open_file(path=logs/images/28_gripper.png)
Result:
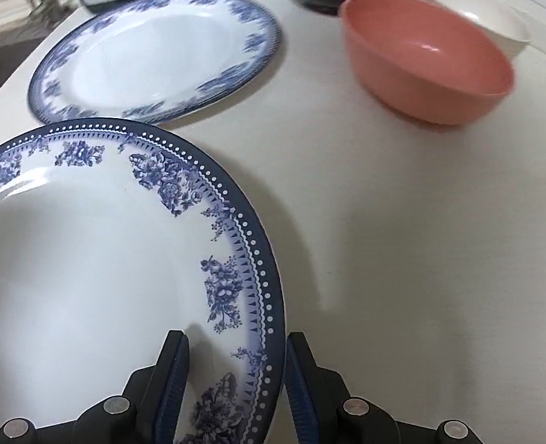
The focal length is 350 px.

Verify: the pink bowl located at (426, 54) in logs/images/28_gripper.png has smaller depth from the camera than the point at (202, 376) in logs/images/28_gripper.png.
no
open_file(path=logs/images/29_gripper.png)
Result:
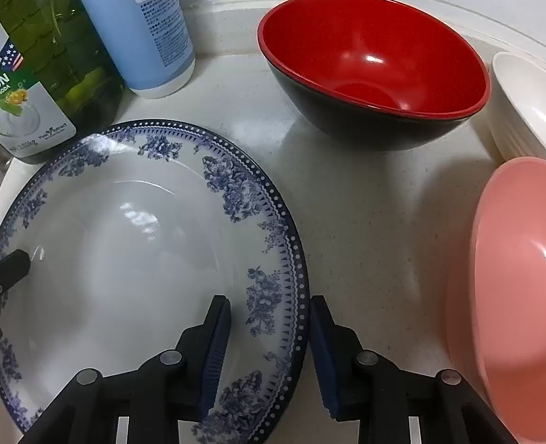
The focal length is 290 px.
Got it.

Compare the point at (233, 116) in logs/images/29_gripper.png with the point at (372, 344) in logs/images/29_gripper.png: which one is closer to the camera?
the point at (372, 344) in logs/images/29_gripper.png
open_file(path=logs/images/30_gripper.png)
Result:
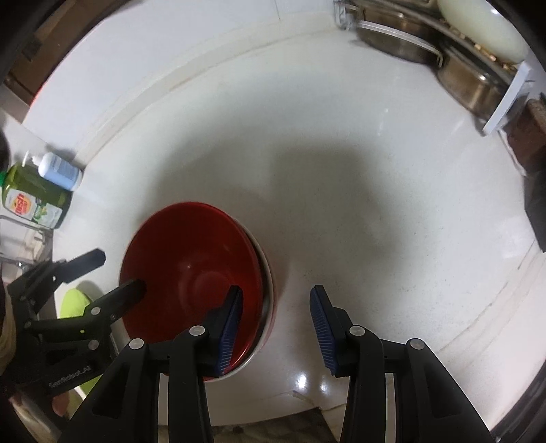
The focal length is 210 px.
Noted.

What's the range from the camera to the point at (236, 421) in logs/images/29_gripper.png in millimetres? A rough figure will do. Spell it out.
ninety-two millimetres
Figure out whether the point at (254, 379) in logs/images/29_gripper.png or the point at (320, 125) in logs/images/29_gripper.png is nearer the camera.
the point at (254, 379) in logs/images/29_gripper.png
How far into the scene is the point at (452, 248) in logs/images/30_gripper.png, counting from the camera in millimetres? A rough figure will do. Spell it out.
one hundred fifty-two millimetres
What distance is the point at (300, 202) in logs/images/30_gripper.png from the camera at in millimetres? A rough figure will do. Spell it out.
one hundred ninety-five millimetres
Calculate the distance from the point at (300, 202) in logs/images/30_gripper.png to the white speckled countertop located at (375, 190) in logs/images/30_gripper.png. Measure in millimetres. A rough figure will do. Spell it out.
seventy-five millimetres
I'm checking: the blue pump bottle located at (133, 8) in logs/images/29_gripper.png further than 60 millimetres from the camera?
yes
